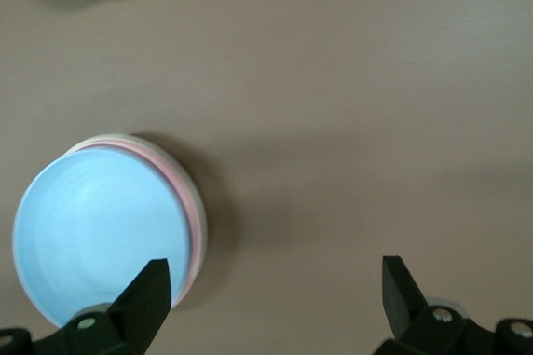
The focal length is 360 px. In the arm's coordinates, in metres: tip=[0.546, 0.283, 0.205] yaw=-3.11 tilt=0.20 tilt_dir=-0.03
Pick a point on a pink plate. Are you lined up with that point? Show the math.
Pink plate: pixel (193, 215)
Spot straight below the gripper: (328, 171)
Offset right in the image ≈ -0.128 m
Offset up in the image ≈ -0.040 m
Image right, in the arm's axes = (cos(yaw), sin(yaw)) = (cos(-3.11), sin(-3.11)) = (-1.000, -0.032)
Image up, in the arm's axes = (-sin(yaw), cos(yaw)) = (0.032, -1.000)
Move = offset right × image right + offset up × image up = -0.128 × (-1.000, -0.032) + (-0.040) × (0.032, -1.000) = (0.127, 0.044) m
Goal = tip + move = (0.546, 0.283) + (0.127, 0.044) = (0.673, 0.327) m
Distance to move = √(0.127² + 0.044²) = 0.134 m
Lined up (within 0.02 m)? 0.134 ≥ 0.02, so no
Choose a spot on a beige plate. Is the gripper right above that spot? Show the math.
Beige plate: pixel (110, 138)
Spot straight below the gripper: (328, 171)
Offset right in the image ≈ -0.223 m
Offset up in the image ≈ 0.034 m
Image right, in the arm's axes = (cos(yaw), sin(yaw)) = (cos(-3.11), sin(-3.11)) = (-1.000, -0.032)
Image up, in the arm's axes = (-sin(yaw), cos(yaw)) = (0.032, -1.000)
Move = offset right × image right + offset up × image up = -0.223 × (-1.000, -0.032) + 0.034 × (0.032, -1.000) = (0.224, -0.027) m
Goal = tip + move = (0.546, 0.283) + (0.224, -0.027) = (0.770, 0.256) m
Distance to move = √(0.224² + (-0.027)²) = 0.226 m
Lined up (within 0.02 m)? 0.226 ≥ 0.02, so no
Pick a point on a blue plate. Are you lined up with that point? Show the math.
Blue plate: pixel (92, 234)
Spot straight below the gripper: (328, 171)
Offset right in the image ≈ -0.236 m
Offset up in the image ≈ -0.063 m
Image right, in the arm's axes = (cos(yaw), sin(yaw)) = (cos(-3.11), sin(-3.11)) = (-1.000, -0.032)
Image up, in the arm's axes = (-sin(yaw), cos(yaw)) = (0.032, -1.000)
Move = offset right × image right + offset up × image up = -0.236 × (-1.000, -0.032) + (-0.063) × (0.032, -1.000) = (0.234, 0.071) m
Goal = tip + move = (0.546, 0.283) + (0.234, 0.071) = (0.780, 0.354) m
Distance to move = √(0.234² + 0.071²) = 0.245 m
Lined up (within 0.02 m)? 0.245 ≥ 0.02, so no
